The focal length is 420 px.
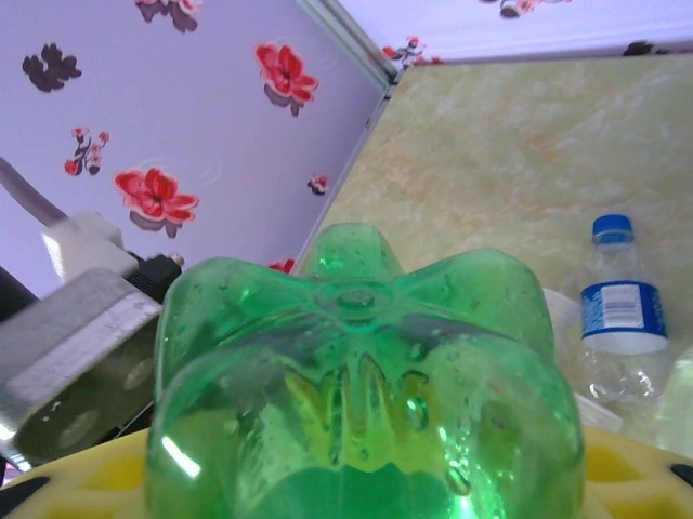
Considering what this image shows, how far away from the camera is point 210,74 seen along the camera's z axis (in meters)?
0.597

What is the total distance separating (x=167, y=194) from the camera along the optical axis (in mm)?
610

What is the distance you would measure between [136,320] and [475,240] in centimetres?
43.4

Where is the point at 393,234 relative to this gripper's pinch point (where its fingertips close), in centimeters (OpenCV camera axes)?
(5.8, -7.2, 48.3)

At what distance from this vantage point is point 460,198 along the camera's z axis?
0.522 meters

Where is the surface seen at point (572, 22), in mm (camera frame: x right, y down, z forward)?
(245, -262, 459)

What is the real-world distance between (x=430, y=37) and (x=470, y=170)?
22.9 centimetres

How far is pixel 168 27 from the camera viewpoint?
21.59 inches

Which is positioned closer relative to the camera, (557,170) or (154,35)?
(557,170)

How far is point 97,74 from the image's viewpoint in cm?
52.0

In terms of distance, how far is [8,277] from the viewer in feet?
0.539

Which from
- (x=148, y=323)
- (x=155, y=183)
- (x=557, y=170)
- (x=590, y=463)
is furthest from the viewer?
(x=155, y=183)

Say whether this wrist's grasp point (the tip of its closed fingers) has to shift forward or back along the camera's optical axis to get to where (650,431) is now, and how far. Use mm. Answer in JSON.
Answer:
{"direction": "forward", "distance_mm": 225}

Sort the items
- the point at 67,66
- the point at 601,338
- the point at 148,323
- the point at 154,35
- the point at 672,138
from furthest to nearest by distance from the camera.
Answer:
the point at 154,35, the point at 67,66, the point at 672,138, the point at 601,338, the point at 148,323

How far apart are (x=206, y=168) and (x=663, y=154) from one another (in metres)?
0.564

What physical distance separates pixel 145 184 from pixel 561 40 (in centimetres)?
56.5

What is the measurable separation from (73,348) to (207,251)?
60.5 cm

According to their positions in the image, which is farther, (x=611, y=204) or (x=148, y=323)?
(x=611, y=204)

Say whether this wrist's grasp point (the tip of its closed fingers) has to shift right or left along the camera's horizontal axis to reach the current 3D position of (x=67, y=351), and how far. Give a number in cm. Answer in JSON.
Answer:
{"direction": "left", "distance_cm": 6.3}

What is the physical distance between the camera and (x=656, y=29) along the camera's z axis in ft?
1.372

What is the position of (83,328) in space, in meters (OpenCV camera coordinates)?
(-0.060, 0.015, 0.094)

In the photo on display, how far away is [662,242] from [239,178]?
0.553 m

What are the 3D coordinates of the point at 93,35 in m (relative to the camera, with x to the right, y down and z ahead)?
(-0.310, -0.273, 0.506)

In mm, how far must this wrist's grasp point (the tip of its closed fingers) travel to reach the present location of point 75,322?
68

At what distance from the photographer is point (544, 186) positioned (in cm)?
45.3

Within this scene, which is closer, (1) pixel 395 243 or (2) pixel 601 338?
(2) pixel 601 338

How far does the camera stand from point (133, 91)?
54.8cm
